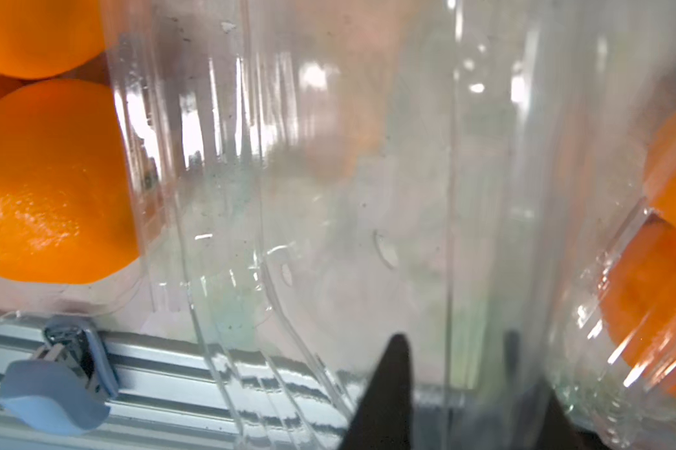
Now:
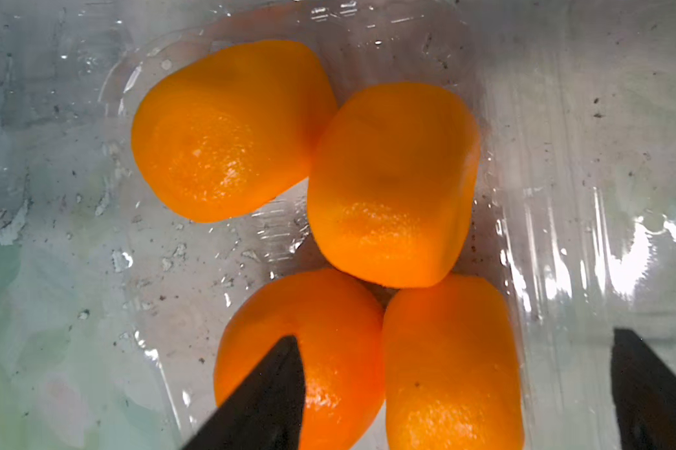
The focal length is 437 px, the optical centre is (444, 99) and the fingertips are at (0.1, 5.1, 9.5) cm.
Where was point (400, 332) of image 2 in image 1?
out of view
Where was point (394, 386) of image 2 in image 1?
out of view
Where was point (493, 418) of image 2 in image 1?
[66, 215]
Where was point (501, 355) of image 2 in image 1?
[95, 162]
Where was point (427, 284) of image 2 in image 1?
[13, 73]
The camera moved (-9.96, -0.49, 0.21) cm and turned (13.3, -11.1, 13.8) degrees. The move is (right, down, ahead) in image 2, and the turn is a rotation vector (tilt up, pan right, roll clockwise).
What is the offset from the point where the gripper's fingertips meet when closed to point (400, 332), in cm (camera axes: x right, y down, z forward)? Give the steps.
Same point in image 1: out of view, so can't triangulate
Depth by eye ≈ 16.4 cm
Right of the camera ≈ -1.7 cm
Down from the camera ≈ 8.1 cm
From the fingertips = (right, down, depth) − fingertips = (-1.7, 8.1, 16.4) − (0.1, 5.1, 9.5) = (-1.8, 3.0, 6.9) cm
Between the fingers? no
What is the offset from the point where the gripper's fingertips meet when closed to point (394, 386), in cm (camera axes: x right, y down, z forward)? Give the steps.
Same point in image 1: out of view, so can't triangulate
Depth by eye ≈ 15.6 cm
Right of the camera ≈ -1.8 cm
Down from the camera ≈ 9.6 cm
From the fingertips = (right, down, depth) − fingertips = (-1.8, 9.6, 15.6) − (0.1, 5.1, 9.5) = (-1.9, 4.5, 6.1) cm
Between the fingers? no
